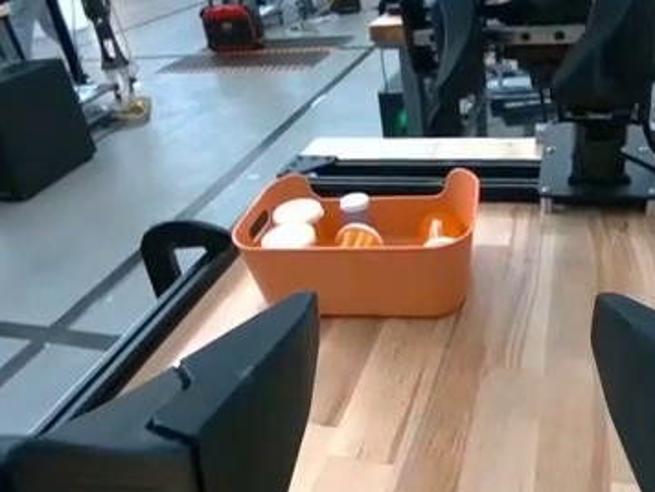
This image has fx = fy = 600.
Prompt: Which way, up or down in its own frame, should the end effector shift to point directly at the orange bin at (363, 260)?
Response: Down.

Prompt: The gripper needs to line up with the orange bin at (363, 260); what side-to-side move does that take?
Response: 4.9 centimeters left.

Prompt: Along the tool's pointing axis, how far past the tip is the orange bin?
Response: ~32.5 centimeters.

